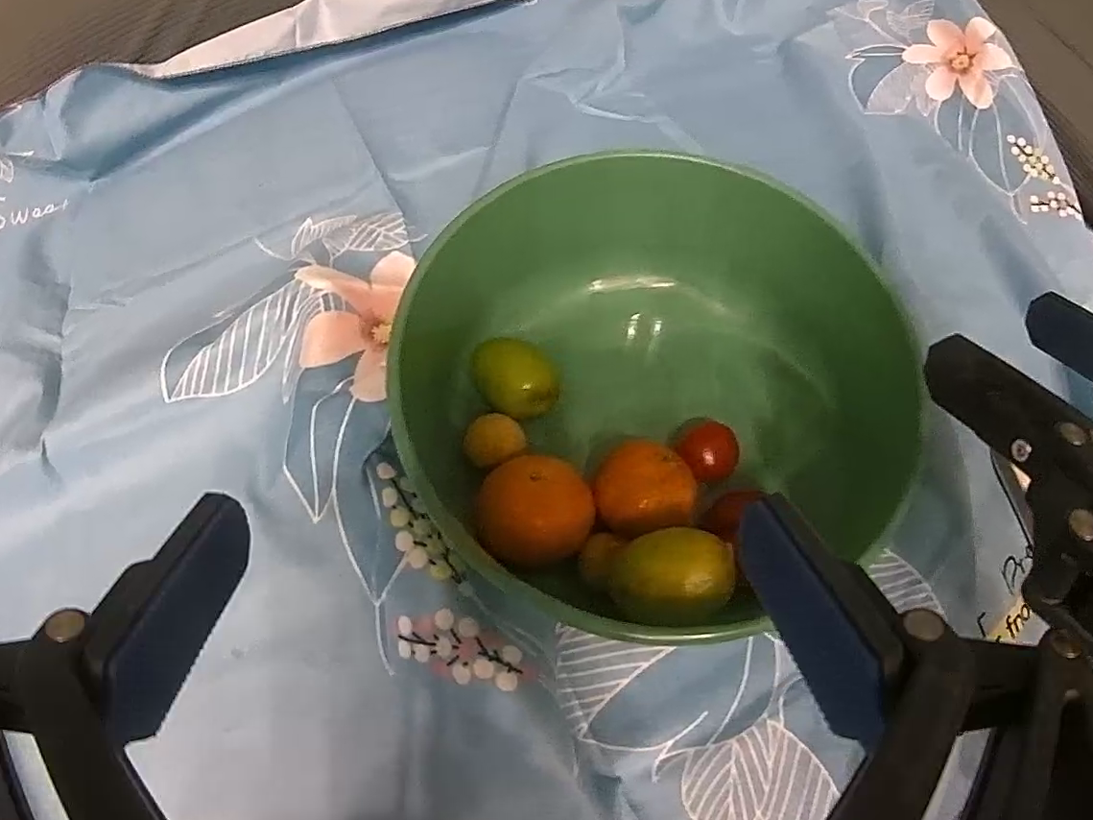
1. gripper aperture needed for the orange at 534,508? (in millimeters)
Close to 45 mm.
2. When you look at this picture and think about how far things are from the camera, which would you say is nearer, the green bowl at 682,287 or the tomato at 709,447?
The closer one is the tomato.
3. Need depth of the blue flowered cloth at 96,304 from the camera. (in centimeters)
Roughly 32.3 cm from the viewpoint.
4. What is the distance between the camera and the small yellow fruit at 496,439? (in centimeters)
24.2 cm, roughly.
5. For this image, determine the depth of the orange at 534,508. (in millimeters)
Depth: 208 mm.
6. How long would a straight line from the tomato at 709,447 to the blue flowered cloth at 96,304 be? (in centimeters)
Best guess: 37.3 cm.
